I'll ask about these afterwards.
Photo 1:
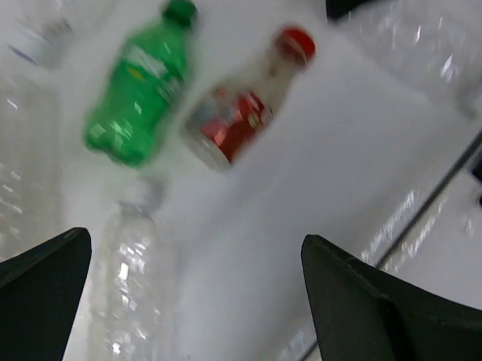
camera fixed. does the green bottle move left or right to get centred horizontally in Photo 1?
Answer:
right
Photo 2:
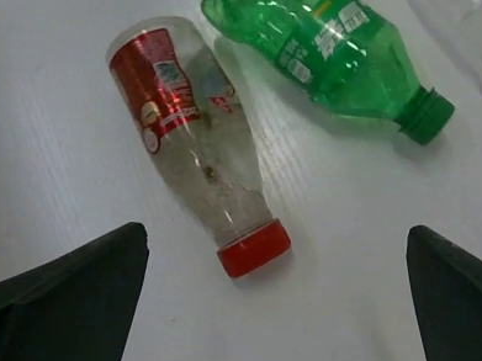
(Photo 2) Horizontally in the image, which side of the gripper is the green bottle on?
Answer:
right
